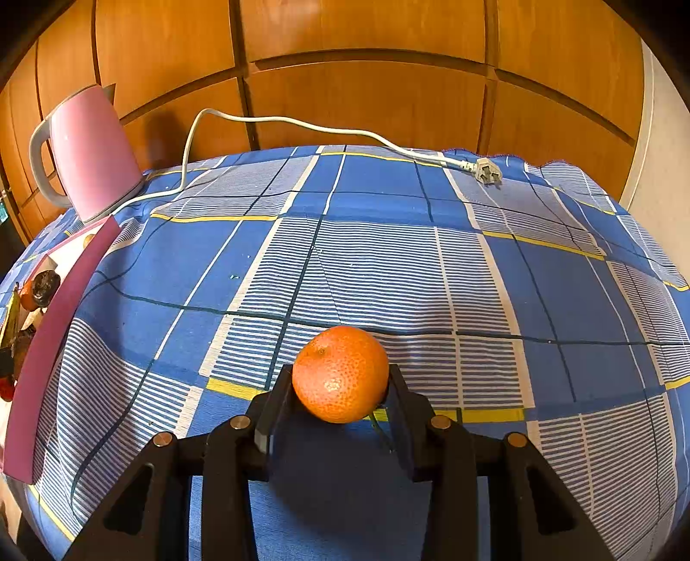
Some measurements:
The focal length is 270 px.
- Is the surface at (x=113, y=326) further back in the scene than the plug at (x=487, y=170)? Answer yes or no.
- no
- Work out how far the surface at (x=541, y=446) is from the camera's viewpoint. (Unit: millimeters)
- 87 mm
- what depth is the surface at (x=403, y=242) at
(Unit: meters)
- 0.193 m
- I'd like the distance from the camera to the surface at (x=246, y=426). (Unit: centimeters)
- 7.4 cm
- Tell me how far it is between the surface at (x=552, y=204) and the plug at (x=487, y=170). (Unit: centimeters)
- 10.1 cm
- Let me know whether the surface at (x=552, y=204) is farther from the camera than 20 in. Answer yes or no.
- no
